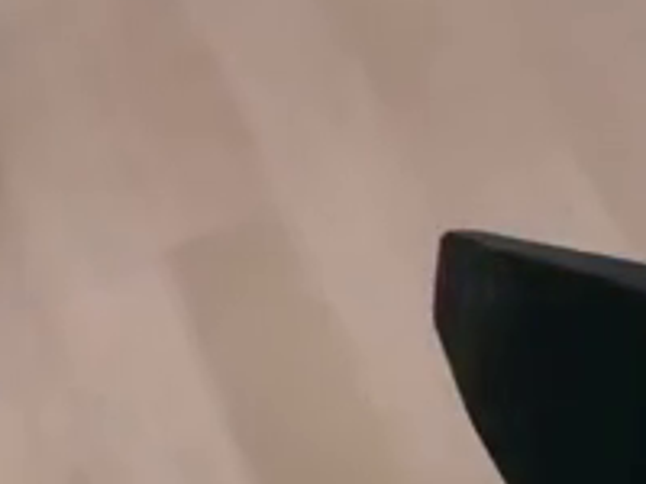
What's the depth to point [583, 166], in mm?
369
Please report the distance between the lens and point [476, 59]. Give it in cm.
38.3
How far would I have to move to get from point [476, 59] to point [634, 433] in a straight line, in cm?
31.1
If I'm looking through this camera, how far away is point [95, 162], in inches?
15.5
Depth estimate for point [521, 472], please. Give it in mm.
100
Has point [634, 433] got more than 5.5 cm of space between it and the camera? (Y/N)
Y
